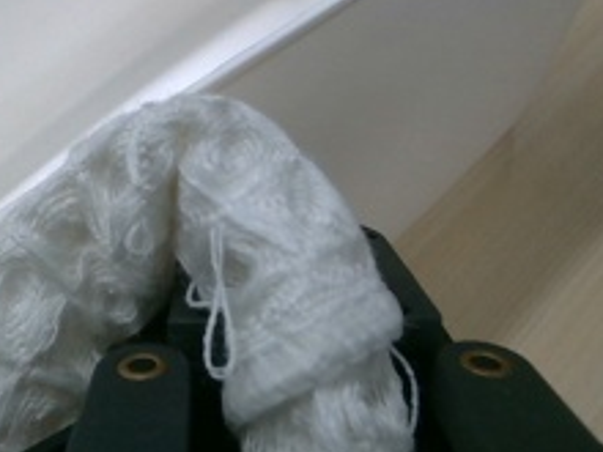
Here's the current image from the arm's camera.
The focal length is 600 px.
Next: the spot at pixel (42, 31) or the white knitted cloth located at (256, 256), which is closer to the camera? That would be the white knitted cloth located at (256, 256).
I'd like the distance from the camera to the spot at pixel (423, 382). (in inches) The spot at pixel (423, 382) sits about 3.2 inches away.
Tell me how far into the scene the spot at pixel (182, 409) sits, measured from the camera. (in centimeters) Close to 6.5 centimeters.
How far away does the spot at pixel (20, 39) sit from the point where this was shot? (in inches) Roughly 11.4 inches.
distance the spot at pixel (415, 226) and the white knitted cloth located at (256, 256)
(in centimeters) I get 18.3 centimeters.
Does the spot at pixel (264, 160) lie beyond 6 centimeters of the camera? yes
